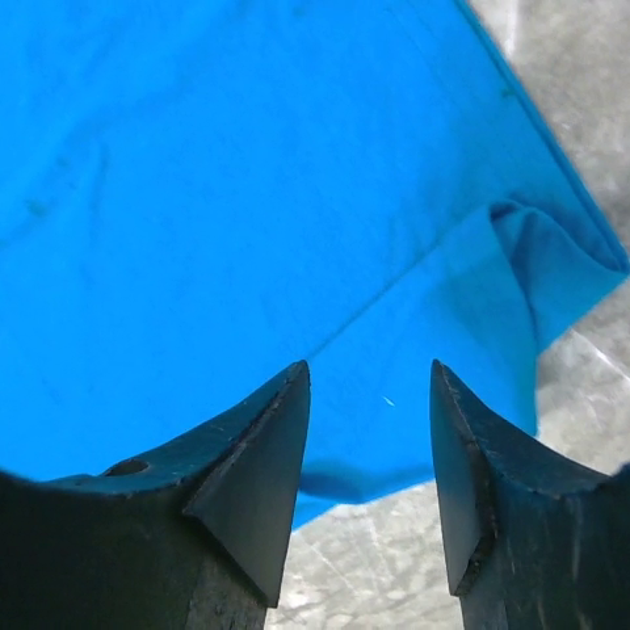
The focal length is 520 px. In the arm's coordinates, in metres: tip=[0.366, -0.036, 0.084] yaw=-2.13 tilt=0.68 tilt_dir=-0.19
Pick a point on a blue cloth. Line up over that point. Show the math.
Blue cloth: at (215, 193)
Spot straight below the gripper: (424, 316)
Error right in the picture ≈ -0.095 m
Error up in the picture ≈ 0.050 m
Picture right, in the arm's axes = (cos(yaw), sin(yaw)) = (cos(-2.13), sin(-2.13)) = (-0.531, -0.848)
Picture up, in the arm's axes = (-sin(yaw), cos(yaw)) = (0.848, -0.531)
Move = error right · picture right + error up · picture up = -0.095 · (-0.531, -0.848) + 0.050 · (0.848, -0.531) = (0.093, 0.054) m
New position = tip + move = (0.366, -0.036) + (0.093, 0.054) = (0.459, 0.018) m
Length of the move = √(0.093² + 0.054²) = 0.108 m
Lined up before moving (within 0.02 m)? 0.108 ≥ 0.02, so no
